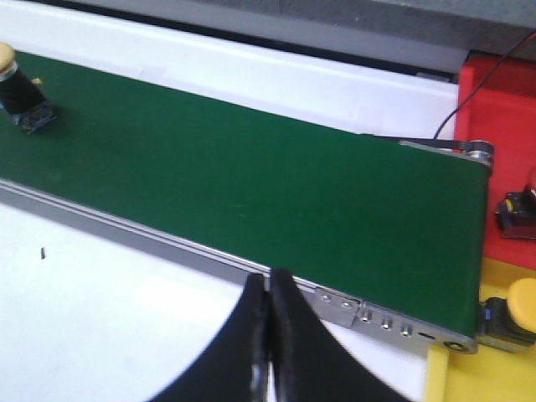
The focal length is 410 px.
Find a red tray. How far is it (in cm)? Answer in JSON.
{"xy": [499, 116], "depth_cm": 46.7}
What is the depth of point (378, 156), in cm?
36.2
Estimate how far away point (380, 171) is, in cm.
35.4
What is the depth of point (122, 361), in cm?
34.6
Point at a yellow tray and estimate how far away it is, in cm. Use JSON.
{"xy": [494, 374], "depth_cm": 32.8}
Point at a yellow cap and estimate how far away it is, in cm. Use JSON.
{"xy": [522, 292], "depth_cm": 28.5}
